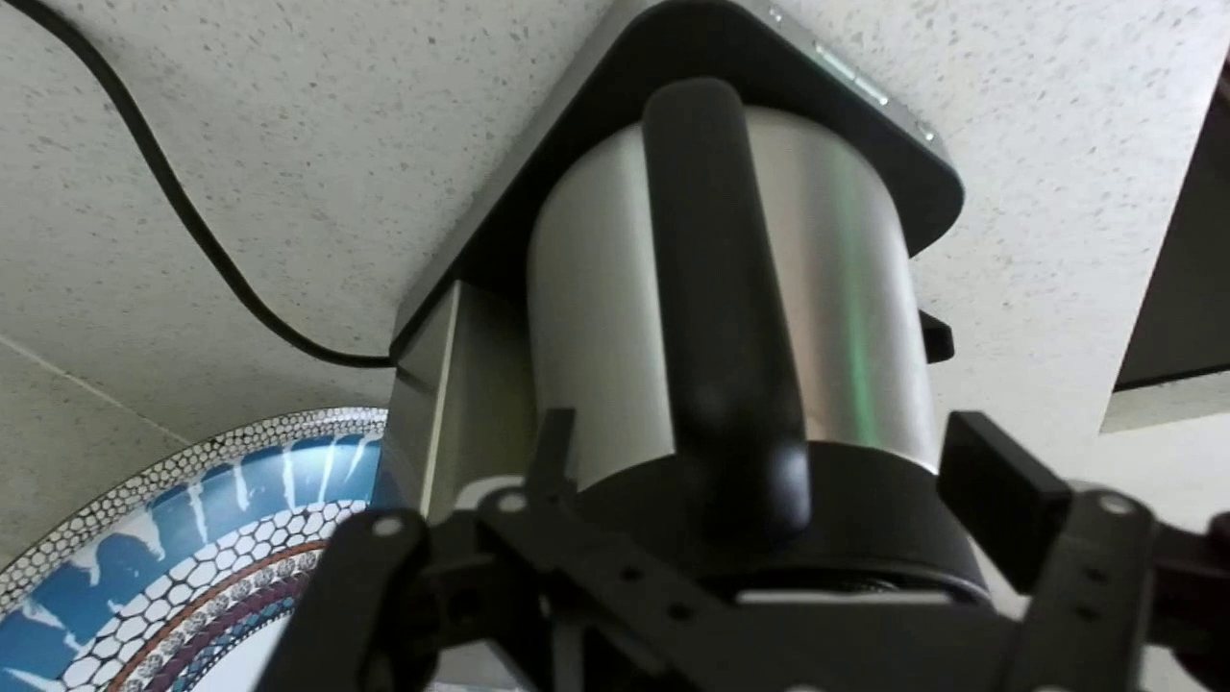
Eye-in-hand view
So how long's the black handle near 732,381? [centimeters] Roughly is fine.
Answer: 12 centimetres
Work out how far the black handle near 732,381 is from the camera's viewpoint. [centimeters] Roughly is fine.
Answer: 15 centimetres
How wide is the black handle near 732,381 from the gripper's point of view? [centimeters] Roughly is fine.
Answer: 3 centimetres
